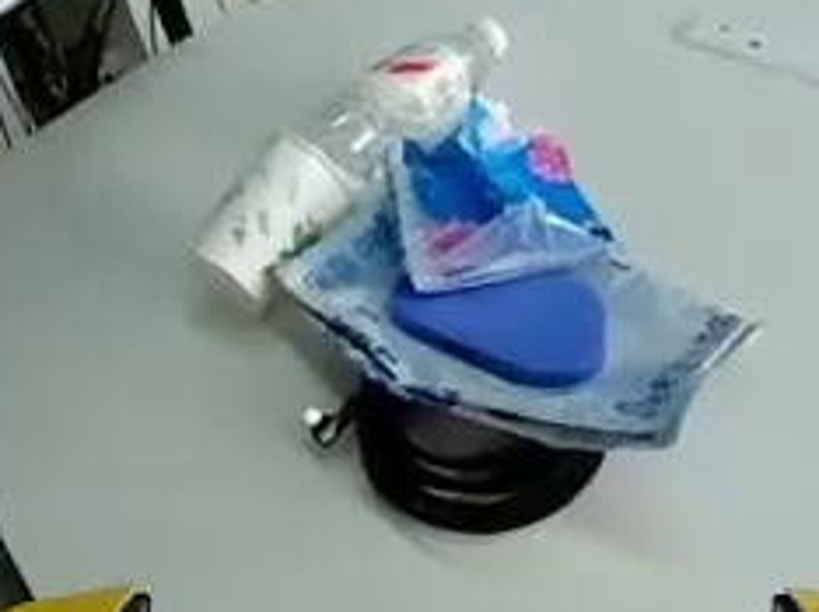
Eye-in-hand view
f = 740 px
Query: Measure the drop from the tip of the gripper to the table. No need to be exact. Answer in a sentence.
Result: I'd estimate 14 cm.
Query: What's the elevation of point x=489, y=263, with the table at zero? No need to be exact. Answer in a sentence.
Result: Its height is 4 cm.
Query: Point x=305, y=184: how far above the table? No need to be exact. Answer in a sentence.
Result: It's 5 cm up.
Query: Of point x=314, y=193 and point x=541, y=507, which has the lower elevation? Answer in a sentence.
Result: It's point x=541, y=507.
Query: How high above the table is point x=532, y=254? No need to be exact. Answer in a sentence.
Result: Its height is 4 cm.
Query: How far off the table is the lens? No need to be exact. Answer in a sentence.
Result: The camera is at 27 cm.
